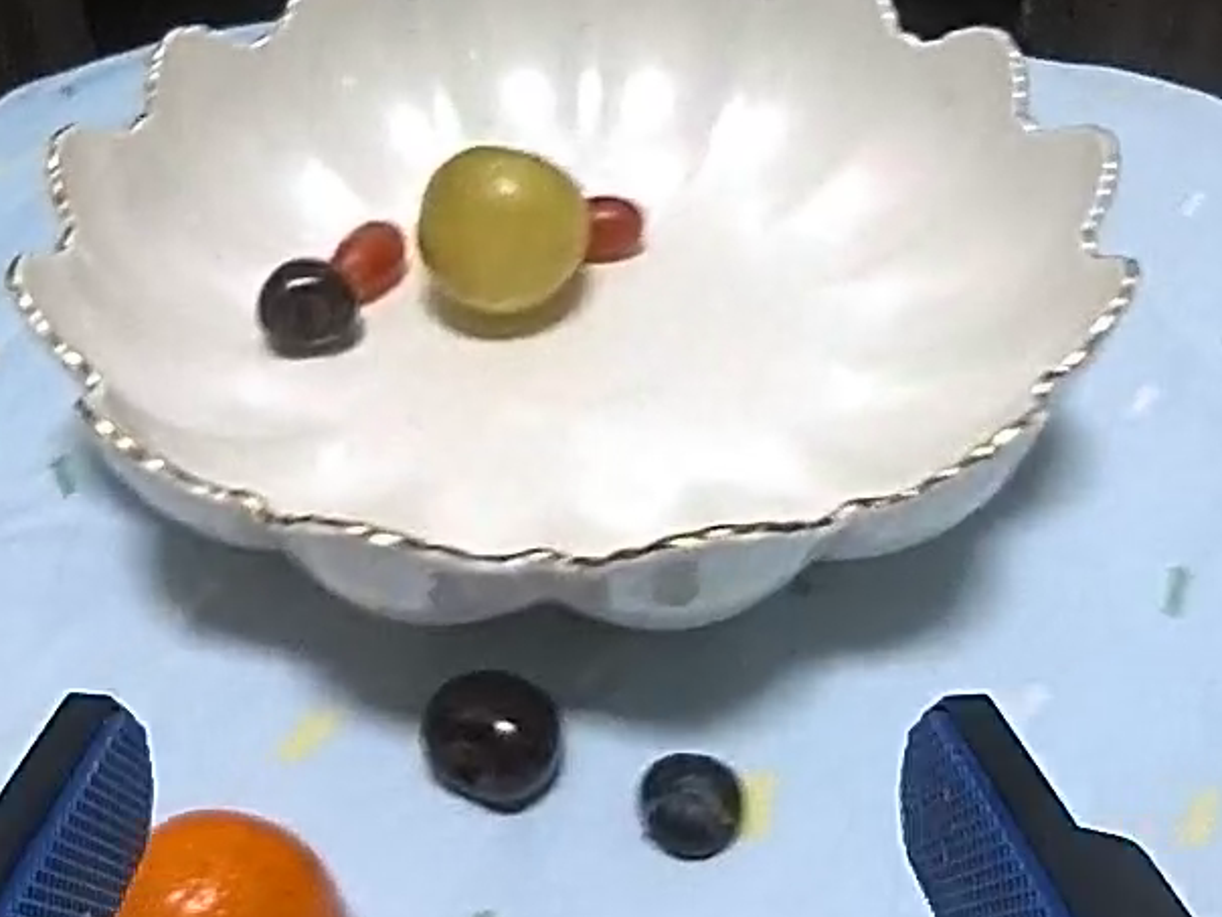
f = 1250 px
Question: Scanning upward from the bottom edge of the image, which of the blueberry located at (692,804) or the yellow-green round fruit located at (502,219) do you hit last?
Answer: the yellow-green round fruit

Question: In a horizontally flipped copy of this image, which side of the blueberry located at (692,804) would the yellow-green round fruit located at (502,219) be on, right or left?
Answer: right

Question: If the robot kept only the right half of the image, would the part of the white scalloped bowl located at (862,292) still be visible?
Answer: yes

